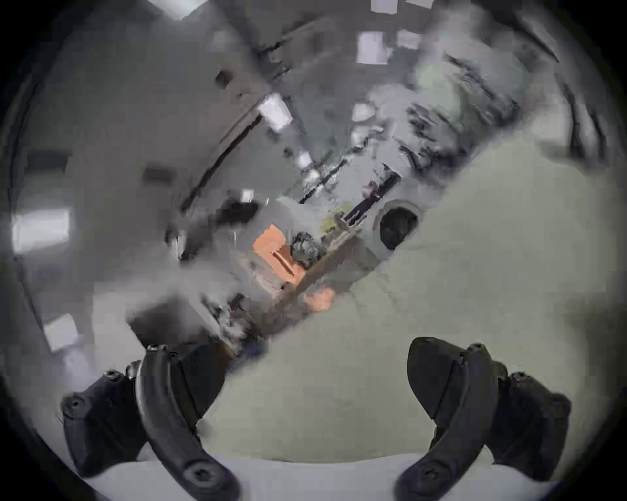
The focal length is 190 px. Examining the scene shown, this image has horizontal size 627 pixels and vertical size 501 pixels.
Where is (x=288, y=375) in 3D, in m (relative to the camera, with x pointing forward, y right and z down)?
(0.559, -0.089, 0.439)

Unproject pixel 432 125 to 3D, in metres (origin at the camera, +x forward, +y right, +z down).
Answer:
(3.032, 2.704, -2.867)

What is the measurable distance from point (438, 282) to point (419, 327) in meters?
0.15

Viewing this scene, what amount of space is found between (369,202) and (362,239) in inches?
11.73

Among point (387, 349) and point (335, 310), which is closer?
point (387, 349)

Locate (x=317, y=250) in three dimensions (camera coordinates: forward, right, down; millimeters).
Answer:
(1402, 29, -5)

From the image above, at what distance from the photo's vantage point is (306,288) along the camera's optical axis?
1320mm

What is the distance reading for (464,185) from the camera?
2.488 feet

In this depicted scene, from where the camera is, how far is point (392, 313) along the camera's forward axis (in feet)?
1.63

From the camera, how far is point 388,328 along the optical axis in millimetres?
454

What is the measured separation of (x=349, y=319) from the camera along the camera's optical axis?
25.83 inches

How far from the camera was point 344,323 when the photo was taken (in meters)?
0.67

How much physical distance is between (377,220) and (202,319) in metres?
4.84

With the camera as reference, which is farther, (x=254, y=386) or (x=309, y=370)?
(x=254, y=386)

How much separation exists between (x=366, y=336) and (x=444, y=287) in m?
0.26

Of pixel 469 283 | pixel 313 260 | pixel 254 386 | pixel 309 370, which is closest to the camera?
pixel 469 283

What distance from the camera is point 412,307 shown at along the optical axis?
450mm

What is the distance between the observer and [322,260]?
4.478 ft

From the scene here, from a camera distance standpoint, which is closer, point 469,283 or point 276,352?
point 469,283

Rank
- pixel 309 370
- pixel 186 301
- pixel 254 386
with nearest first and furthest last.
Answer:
pixel 309 370 < pixel 254 386 < pixel 186 301

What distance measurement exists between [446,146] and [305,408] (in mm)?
4938

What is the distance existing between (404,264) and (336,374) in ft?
1.64

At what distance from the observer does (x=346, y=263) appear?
57.59 inches
